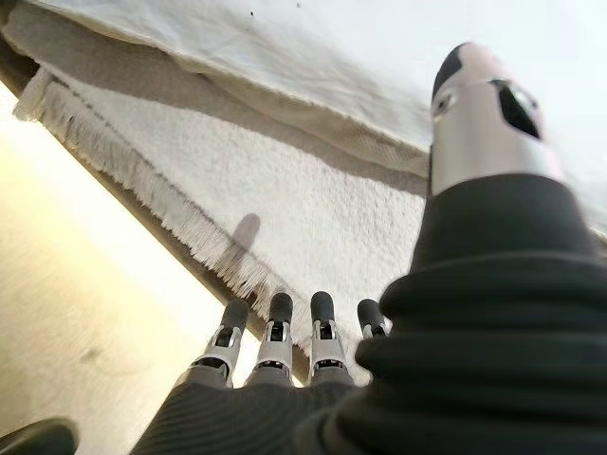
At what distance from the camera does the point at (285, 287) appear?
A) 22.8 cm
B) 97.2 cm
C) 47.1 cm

A) 22.8 cm

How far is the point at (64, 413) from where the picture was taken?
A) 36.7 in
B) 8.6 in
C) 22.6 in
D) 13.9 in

D) 13.9 in

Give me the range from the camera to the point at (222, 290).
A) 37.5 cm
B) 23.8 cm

B) 23.8 cm

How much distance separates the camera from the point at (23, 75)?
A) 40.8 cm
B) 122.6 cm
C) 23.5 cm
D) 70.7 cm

C) 23.5 cm

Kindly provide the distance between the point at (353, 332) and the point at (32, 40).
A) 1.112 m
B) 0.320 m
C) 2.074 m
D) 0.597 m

B) 0.320 m

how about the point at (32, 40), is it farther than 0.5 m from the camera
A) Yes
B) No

B) No

